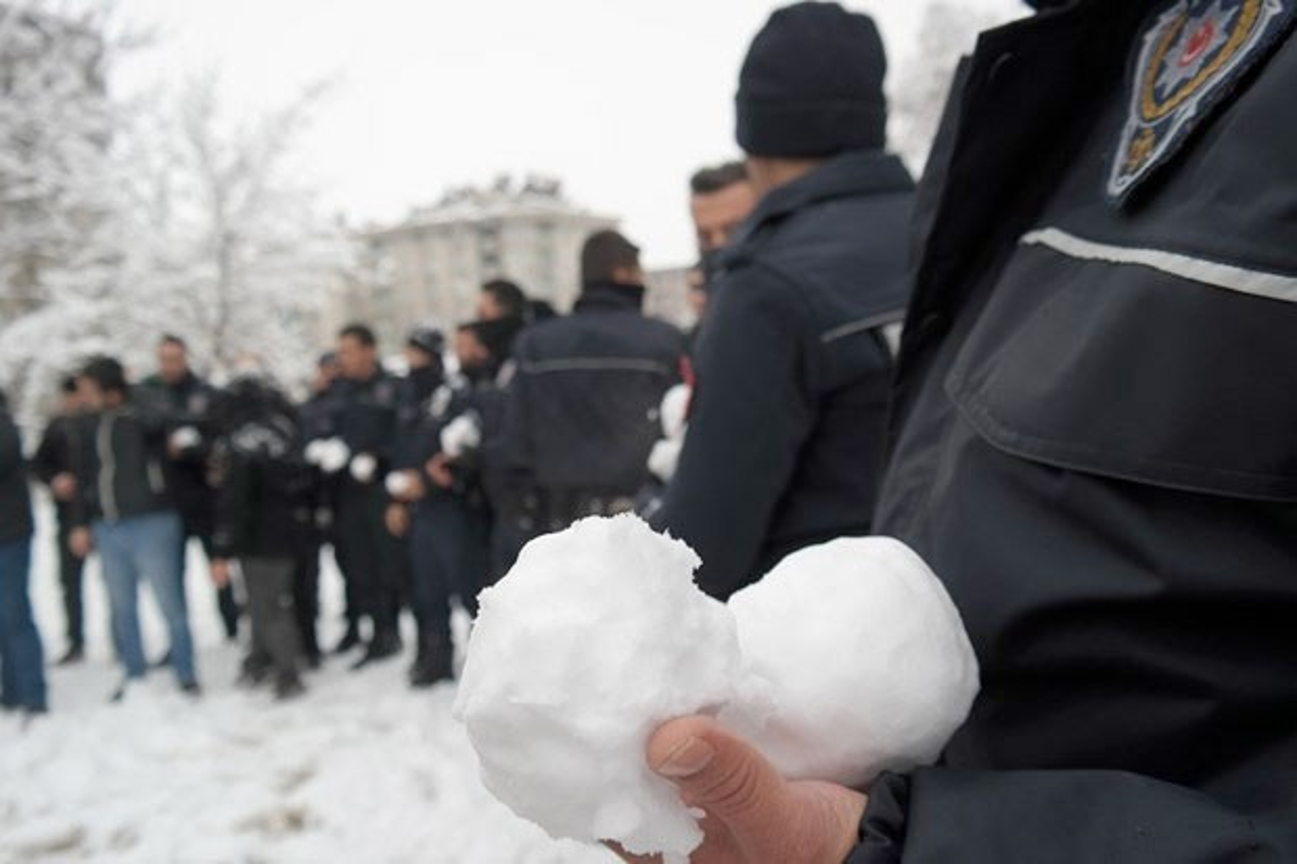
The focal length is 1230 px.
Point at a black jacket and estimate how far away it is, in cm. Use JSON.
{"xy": [793, 375], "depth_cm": 162.8}
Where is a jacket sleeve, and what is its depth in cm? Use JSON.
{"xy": [741, 425], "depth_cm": 161.8}
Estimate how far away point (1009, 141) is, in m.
1.127
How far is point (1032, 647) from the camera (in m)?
0.914
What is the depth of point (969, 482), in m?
0.987
